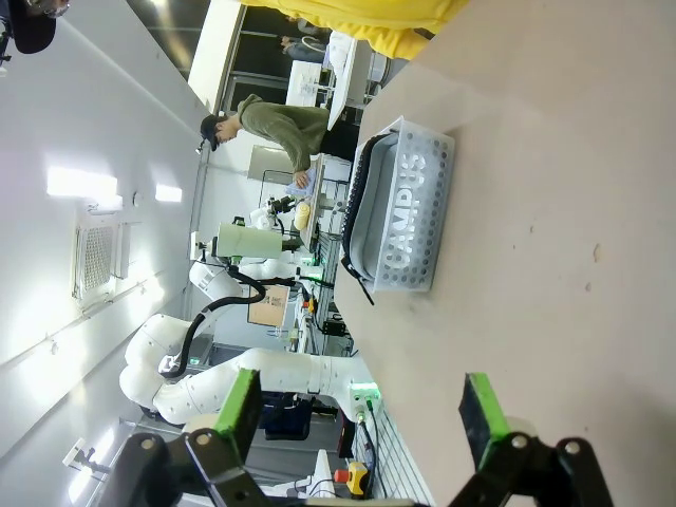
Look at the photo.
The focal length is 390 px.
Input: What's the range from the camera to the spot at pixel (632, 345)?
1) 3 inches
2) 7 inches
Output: 2
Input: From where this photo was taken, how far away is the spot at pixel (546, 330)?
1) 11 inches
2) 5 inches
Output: 1
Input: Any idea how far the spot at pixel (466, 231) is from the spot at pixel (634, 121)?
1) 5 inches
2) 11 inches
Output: 2
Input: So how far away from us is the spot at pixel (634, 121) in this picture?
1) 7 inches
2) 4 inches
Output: 1
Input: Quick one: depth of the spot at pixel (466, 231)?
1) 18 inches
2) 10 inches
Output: 1
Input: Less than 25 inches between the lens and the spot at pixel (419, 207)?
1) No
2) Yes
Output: 2
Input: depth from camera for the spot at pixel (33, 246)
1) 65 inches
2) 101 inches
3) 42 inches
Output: 2
